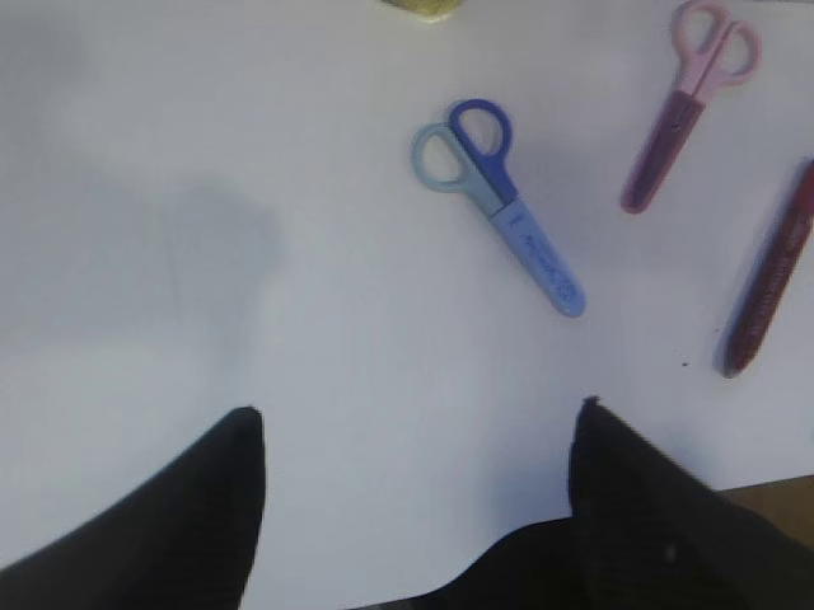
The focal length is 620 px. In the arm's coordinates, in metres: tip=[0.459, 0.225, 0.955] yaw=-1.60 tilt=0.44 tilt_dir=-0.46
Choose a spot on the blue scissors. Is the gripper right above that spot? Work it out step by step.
Blue scissors: at (485, 178)
Going straight down, the gripper lands at: (339, 361)
Error right in the picture ≈ 0.071 m
Error up in the picture ≈ 0.091 m
Picture right, in the arm's axes = (cos(yaw), sin(yaw)) = (cos(-1.60), sin(-1.60)) = (-0.029, -1.000)
Picture up, in the arm's axes = (-sin(yaw), cos(yaw)) = (1.000, -0.029)
Move = error right · picture right + error up · picture up = 0.071 · (-0.029, -1.000) + 0.091 · (1.000, -0.029) = (0.089, -0.074) m
Target = tip + move = (0.459, 0.225) + (0.089, -0.074) = (0.548, 0.151) m
Distance to move = √(0.089² + (-0.074)²) = 0.116 m
Lined up (within 0.02 m)? 0.116 ≥ 0.02, so no
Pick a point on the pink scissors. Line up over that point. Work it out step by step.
Pink scissors: at (705, 75)
Going straight down, the gripper lands at: (339, 361)
Error right in the picture ≈ 0.192 m
Error up in the picture ≈ 0.152 m
Picture right, in the arm's axes = (cos(yaw), sin(yaw)) = (cos(-1.60), sin(-1.60)) = (-0.029, -1.000)
Picture up, in the arm's axes = (-sin(yaw), cos(yaw)) = (1.000, -0.029)
Move = error right · picture right + error up · picture up = 0.192 · (-0.029, -1.000) + 0.152 · (1.000, -0.029) = (0.146, -0.196) m
Target = tip + move = (0.459, 0.225) + (0.146, -0.196) = (0.605, 0.029) m
Distance to move = √(0.146² + (-0.196)²) = 0.244 m
Lined up before moving (within 0.02 m)? 0.244 ≥ 0.02, so no
